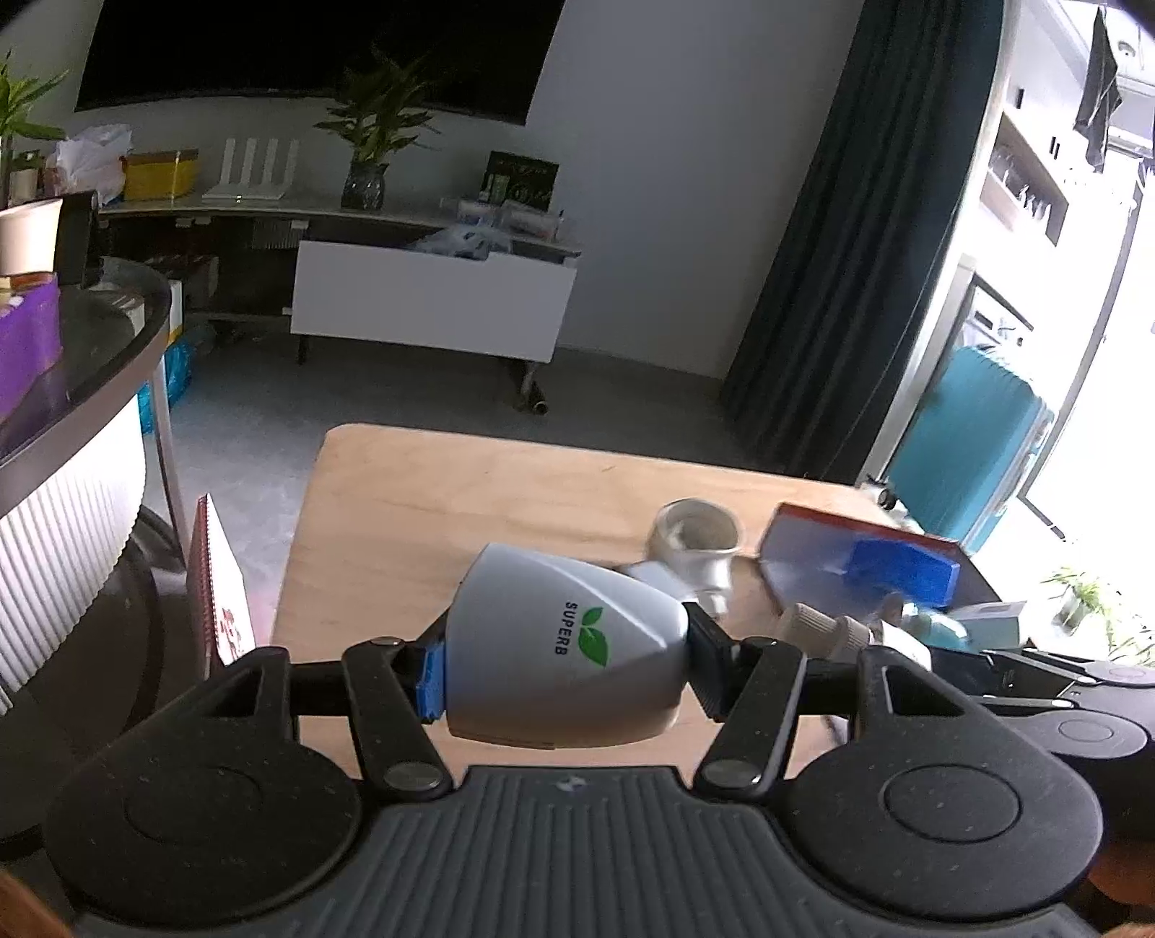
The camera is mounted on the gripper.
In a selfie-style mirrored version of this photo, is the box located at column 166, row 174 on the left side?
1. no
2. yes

1

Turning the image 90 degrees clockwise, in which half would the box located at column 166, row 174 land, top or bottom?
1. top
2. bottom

1

